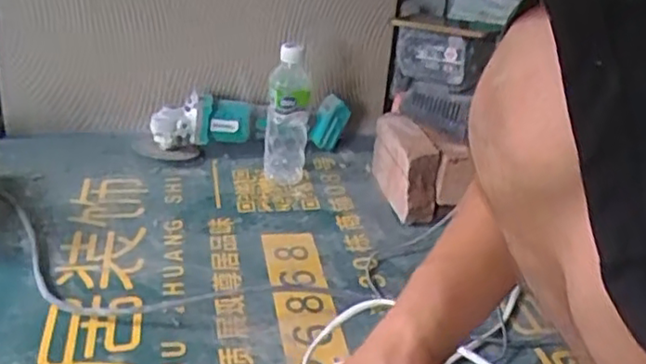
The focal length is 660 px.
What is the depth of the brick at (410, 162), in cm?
93.4
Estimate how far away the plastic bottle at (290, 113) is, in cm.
93.9
